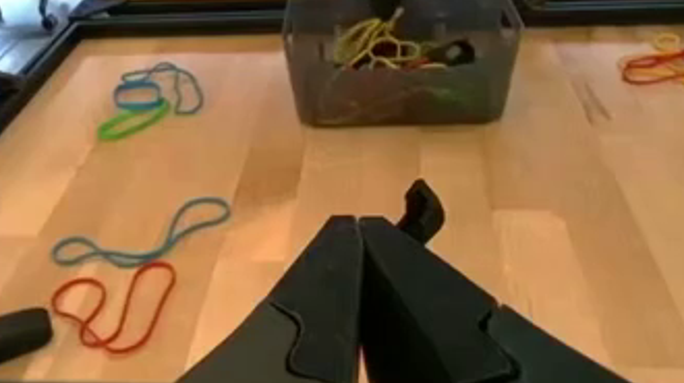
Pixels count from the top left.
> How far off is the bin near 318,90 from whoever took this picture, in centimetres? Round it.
about 56 centimetres
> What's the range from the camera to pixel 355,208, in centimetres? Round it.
about 50 centimetres
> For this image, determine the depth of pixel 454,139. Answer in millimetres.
about 560 millimetres
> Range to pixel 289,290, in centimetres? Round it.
about 8 centimetres
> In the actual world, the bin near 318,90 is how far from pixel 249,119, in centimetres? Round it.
about 8 centimetres
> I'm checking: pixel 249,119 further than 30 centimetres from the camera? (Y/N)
Y
